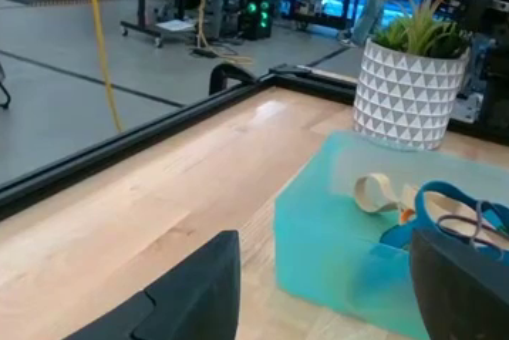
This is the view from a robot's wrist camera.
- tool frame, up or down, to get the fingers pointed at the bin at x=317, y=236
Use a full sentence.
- For pointing at the bin at x=317, y=236, the required vertical shift in the tool frame is down.
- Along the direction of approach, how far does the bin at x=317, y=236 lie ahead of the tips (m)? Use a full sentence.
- For the fingertips to be even with the bin at x=317, y=236, the arm must advance 0.166 meters.
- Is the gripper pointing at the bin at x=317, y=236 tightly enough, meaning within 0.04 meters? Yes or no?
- no
